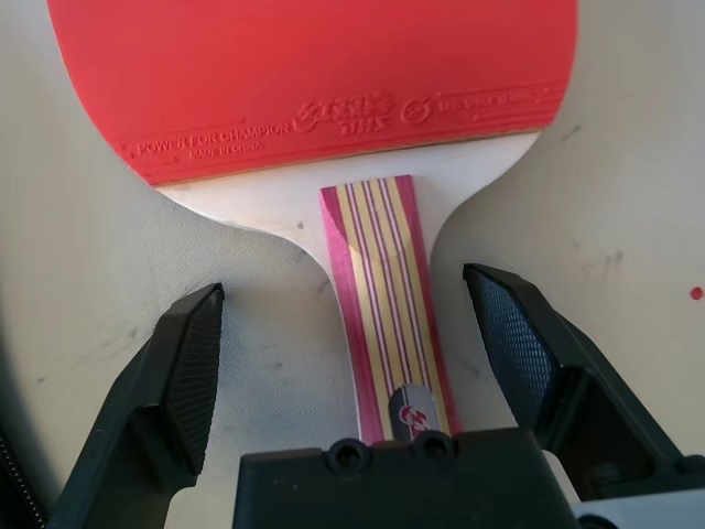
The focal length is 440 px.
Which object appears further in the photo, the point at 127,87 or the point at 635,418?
the point at 127,87

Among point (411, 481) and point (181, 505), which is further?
point (181, 505)

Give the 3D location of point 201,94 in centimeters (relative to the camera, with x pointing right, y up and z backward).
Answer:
(-3.7, 4.3, -11.0)

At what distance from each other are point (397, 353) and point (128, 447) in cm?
6.6

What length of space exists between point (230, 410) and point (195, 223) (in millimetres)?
58

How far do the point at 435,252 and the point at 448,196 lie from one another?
2.7cm

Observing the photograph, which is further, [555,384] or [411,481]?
[555,384]

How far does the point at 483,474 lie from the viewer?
0.062 meters

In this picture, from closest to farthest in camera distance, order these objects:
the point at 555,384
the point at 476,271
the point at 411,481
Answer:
the point at 411,481
the point at 555,384
the point at 476,271

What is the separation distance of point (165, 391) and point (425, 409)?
0.217ft

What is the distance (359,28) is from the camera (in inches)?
4.35

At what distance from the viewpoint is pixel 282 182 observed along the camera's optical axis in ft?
0.382

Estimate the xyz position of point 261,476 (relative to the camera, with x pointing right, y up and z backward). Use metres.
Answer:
(-0.012, -0.031, -0.063)

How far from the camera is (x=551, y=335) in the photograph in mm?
94

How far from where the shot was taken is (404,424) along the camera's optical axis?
0.113m

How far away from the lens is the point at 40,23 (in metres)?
0.126

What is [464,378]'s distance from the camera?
14.6 centimetres

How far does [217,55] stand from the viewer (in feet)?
0.357

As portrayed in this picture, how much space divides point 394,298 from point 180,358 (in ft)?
0.179

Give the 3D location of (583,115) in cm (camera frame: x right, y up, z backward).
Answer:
(8.2, 5.1, -14.9)

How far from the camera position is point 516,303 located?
0.105m

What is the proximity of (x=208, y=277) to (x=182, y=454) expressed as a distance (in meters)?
0.057

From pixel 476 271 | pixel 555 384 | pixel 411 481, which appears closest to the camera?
pixel 411 481
